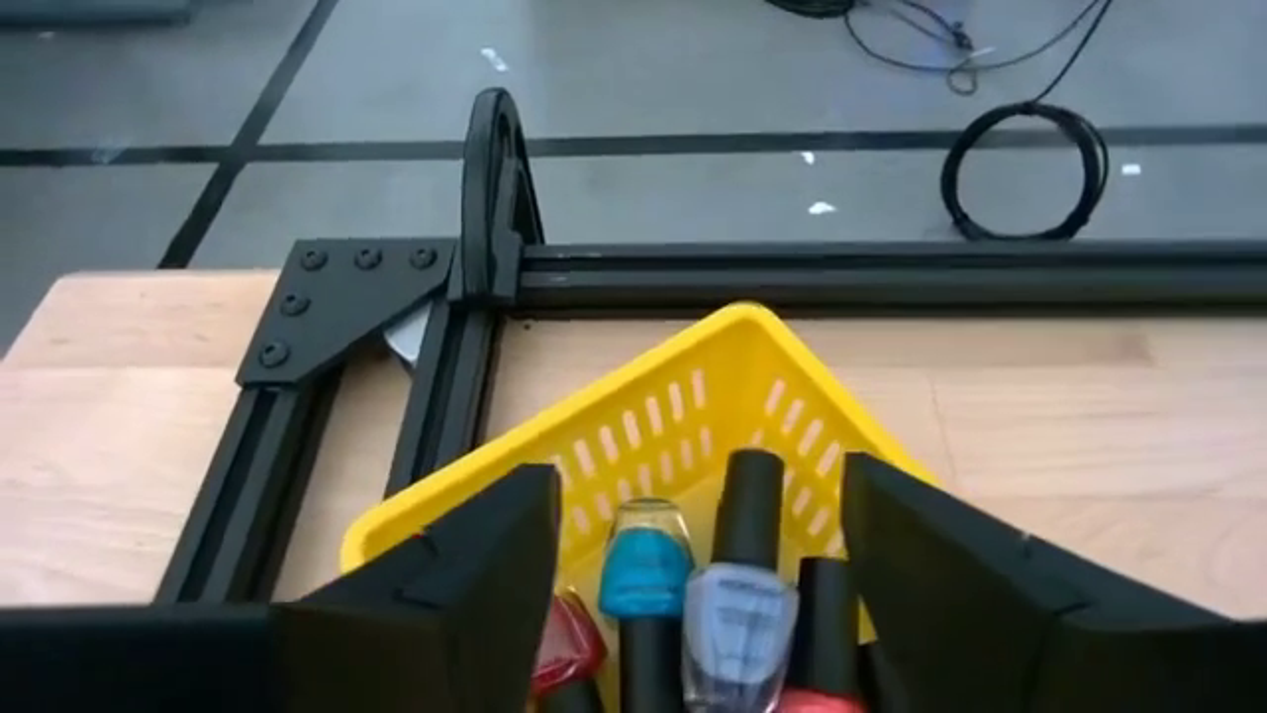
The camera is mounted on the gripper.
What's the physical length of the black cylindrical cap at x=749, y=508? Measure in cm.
2.8
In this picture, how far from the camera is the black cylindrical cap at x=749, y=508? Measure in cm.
15.8
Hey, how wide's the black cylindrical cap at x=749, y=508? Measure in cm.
1.6
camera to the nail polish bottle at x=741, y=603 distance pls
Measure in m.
0.145
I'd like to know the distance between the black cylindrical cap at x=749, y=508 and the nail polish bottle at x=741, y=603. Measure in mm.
23
